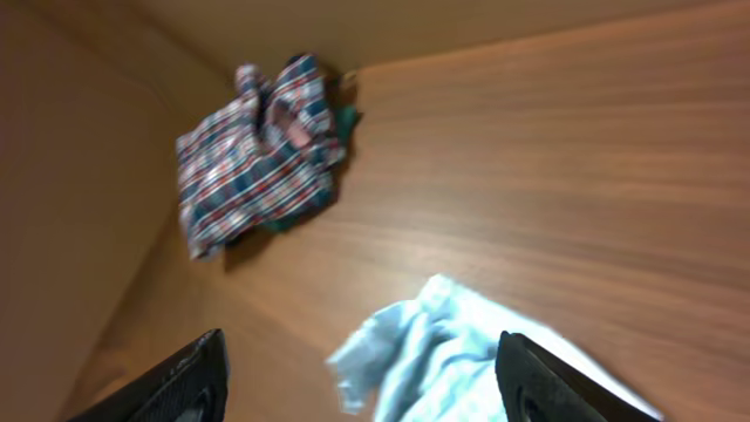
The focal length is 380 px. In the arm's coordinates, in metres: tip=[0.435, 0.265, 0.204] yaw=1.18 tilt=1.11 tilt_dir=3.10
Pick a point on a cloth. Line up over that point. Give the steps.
Cloth: at (261, 150)
Going straight down, the gripper lands at: (556, 413)
Error right in the picture ≈ -0.256 m
Error up in the picture ≈ 0.289 m
Picture right, in the arm's axes = (cos(yaw), sin(yaw)) = (cos(1.18), sin(1.18)) = (0.381, 0.925)
Picture up, in the arm's axes = (-sin(yaw), cos(yaw)) = (-0.925, 0.381)
Move = error right · picture right + error up · picture up = -0.256 · (0.381, 0.925) + 0.289 · (-0.925, 0.381) = (-0.365, -0.127) m
Target = tip + move = (0.435, 0.265) + (-0.365, -0.127) = (0.070, 0.138) m
Length of the move = √((-0.365)² + (-0.127)²) = 0.386 m
Lined up before the move (within 0.02 m)? 0.386 ≥ 0.02, so no
